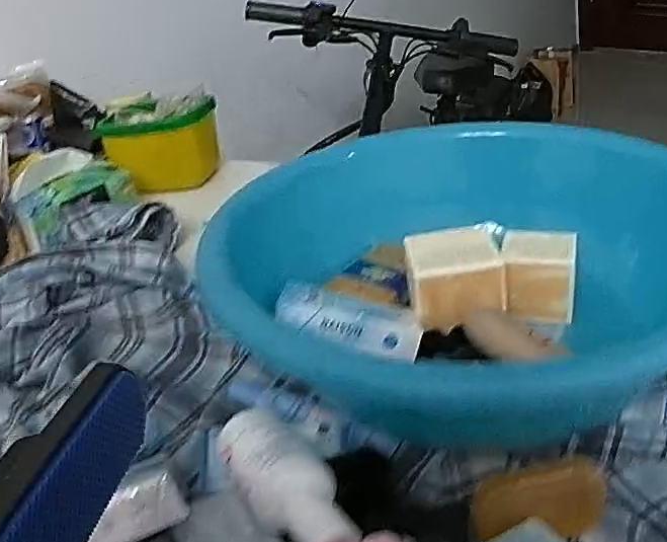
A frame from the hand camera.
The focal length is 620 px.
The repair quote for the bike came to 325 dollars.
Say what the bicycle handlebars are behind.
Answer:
The bicycle handlebars are behind the large blue basin.
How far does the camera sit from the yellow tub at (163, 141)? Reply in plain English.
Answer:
The yellow tub at (163, 141) appears at a camera distance of 678 millimetres.
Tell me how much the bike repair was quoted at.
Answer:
The bike repair was quoted at 325 dollars.
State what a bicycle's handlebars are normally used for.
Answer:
Steering the bicycle
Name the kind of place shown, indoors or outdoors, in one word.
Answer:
Indoors
